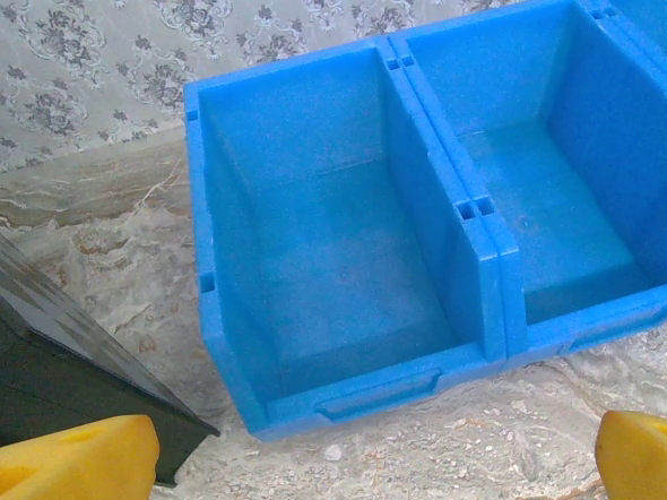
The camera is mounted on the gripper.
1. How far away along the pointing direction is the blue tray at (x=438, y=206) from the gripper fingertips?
Approx. 8 inches.
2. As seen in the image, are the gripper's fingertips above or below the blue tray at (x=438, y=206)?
Below.
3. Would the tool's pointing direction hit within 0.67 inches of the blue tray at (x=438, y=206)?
No
